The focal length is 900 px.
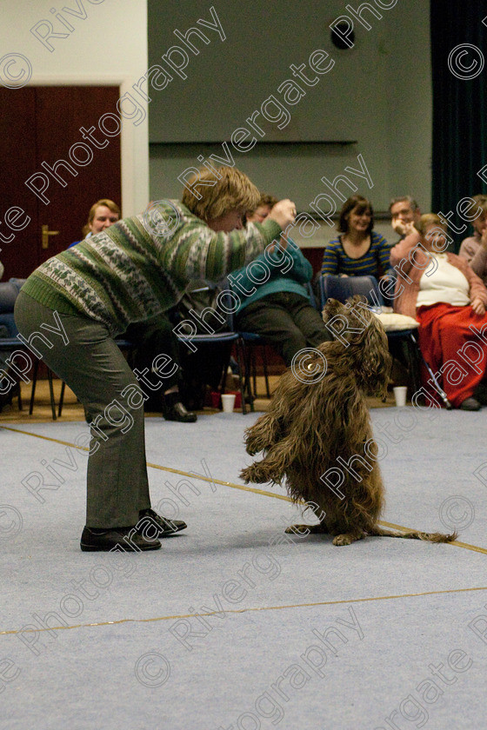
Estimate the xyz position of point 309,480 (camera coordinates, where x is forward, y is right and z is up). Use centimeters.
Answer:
(265, 19, -34)

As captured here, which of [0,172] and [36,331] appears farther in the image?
[0,172]

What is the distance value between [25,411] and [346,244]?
248 centimetres

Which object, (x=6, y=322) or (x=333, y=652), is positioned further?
(x=6, y=322)

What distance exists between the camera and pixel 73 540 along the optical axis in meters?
2.78

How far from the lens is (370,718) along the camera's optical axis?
5.05 ft

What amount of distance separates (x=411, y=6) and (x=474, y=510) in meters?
7.06

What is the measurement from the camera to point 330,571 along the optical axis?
7.86ft

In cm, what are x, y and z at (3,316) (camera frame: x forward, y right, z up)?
(565, -150, 30)

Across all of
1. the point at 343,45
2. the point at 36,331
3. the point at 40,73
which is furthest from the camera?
the point at 343,45

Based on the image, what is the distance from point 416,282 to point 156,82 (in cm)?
389

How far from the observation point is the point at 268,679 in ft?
5.57

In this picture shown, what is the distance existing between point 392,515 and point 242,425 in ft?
7.25

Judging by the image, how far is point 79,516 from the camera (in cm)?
310

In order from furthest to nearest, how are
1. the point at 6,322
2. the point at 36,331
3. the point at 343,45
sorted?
1. the point at 343,45
2. the point at 6,322
3. the point at 36,331

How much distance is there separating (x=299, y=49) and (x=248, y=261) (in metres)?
7.05

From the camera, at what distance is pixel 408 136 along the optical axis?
910 centimetres

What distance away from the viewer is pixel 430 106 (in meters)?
8.70

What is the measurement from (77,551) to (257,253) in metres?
1.02

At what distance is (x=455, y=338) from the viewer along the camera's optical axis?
582 cm

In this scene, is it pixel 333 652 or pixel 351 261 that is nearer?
pixel 333 652

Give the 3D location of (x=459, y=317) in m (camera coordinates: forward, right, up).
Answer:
(5.87, 1.40, 0.31)

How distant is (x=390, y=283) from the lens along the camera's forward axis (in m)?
6.18
